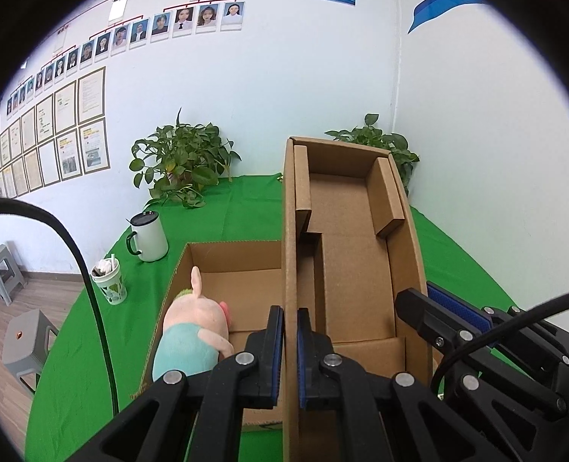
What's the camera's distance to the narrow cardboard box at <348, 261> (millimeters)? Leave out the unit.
135
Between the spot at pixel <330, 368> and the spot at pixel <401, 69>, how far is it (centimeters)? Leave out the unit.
139.3
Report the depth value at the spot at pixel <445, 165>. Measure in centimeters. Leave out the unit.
74.7
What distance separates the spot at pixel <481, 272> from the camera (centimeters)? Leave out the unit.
53.2
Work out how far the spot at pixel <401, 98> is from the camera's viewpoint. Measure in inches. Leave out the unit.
38.1
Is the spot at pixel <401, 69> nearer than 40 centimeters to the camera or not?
no
